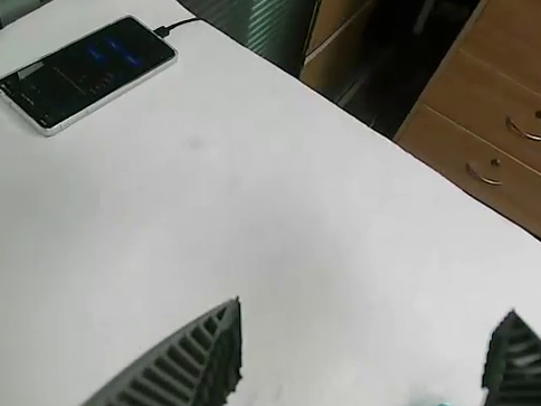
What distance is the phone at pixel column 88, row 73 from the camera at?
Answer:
Its depth is about 424 mm.
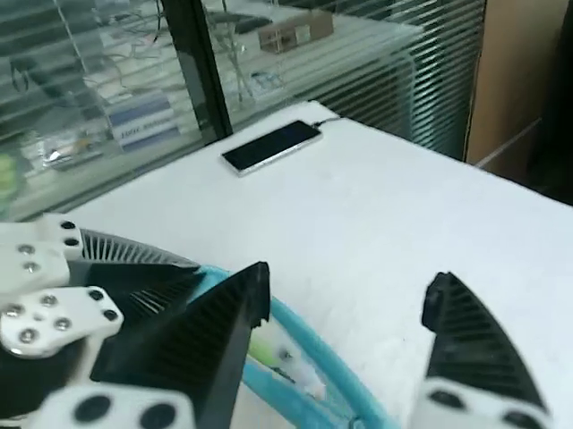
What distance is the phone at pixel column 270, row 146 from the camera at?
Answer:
Its depth is about 647 mm.
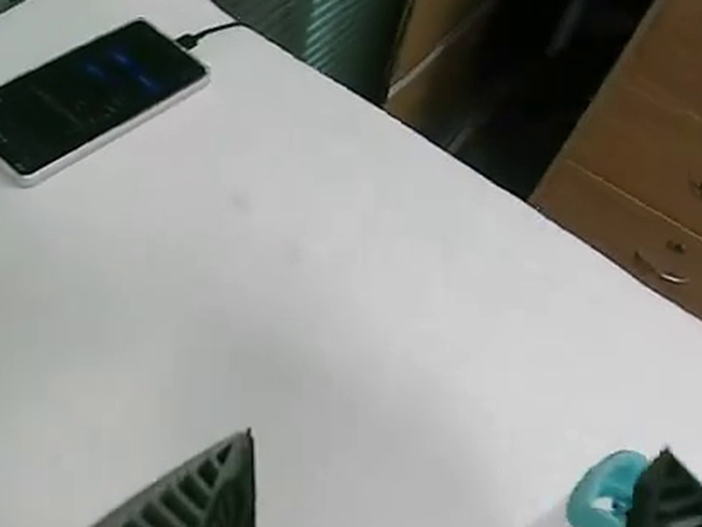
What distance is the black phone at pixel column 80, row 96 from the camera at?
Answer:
Its depth is about 440 mm.
